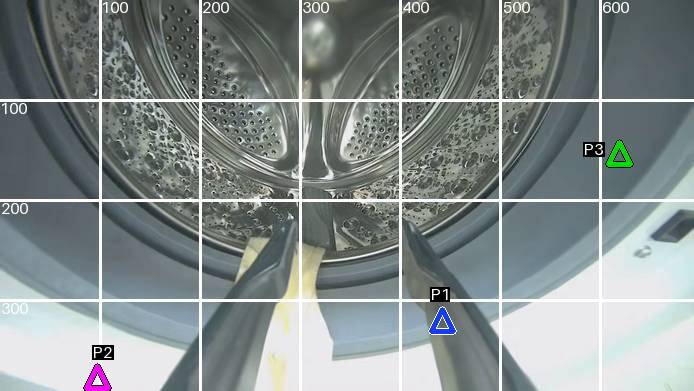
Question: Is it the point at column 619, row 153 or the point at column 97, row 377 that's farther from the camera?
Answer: the point at column 97, row 377

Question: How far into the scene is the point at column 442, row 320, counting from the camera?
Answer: 6.9 centimeters

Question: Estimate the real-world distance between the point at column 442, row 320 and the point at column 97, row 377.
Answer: 25.3 centimeters

